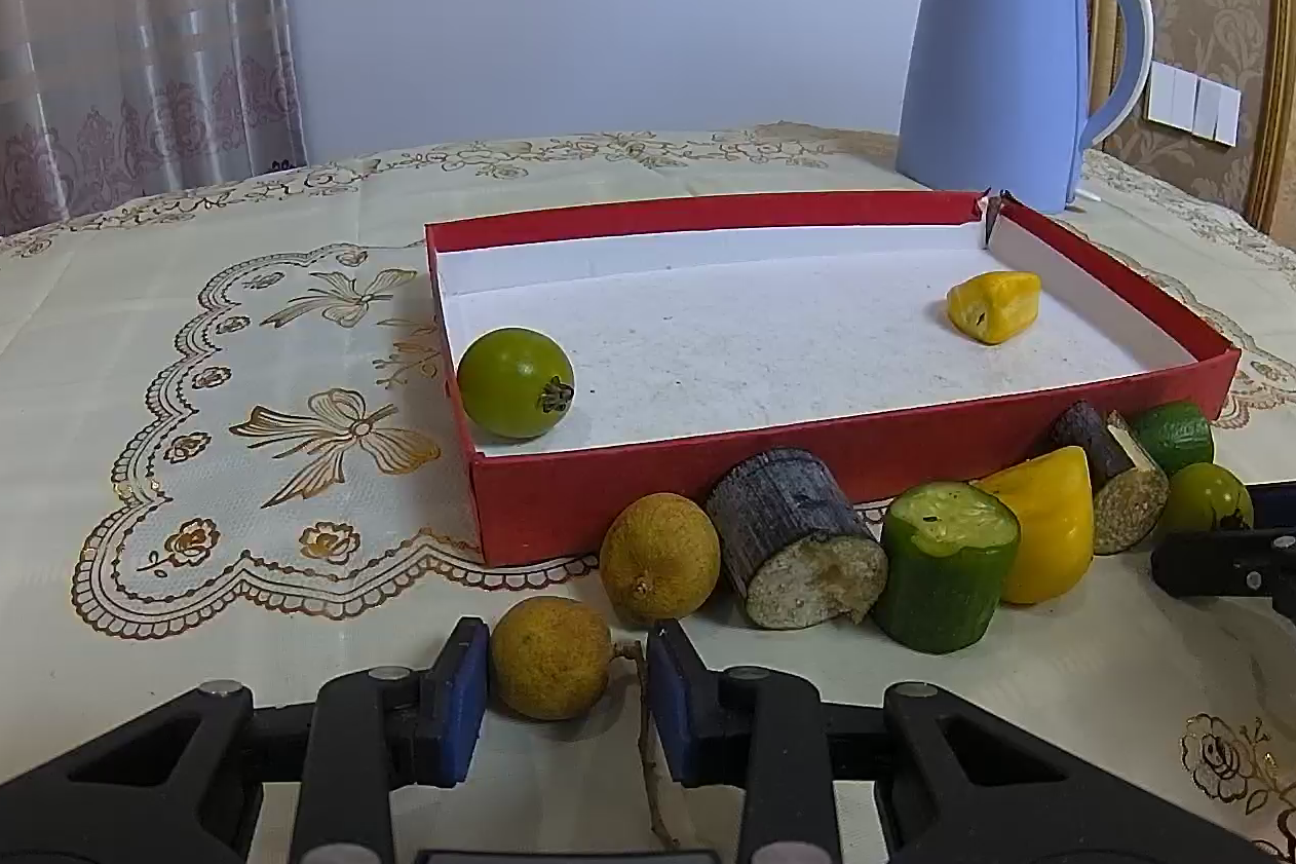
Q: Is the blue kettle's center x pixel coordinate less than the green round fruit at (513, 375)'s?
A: no
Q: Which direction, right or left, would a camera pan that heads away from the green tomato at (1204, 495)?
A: left
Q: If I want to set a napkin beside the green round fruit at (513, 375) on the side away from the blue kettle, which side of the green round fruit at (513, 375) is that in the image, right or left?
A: left
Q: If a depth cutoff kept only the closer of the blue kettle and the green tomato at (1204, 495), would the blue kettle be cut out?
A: yes
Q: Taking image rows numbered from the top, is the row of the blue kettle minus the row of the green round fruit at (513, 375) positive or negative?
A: negative
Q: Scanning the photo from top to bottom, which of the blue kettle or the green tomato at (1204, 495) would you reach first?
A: the blue kettle
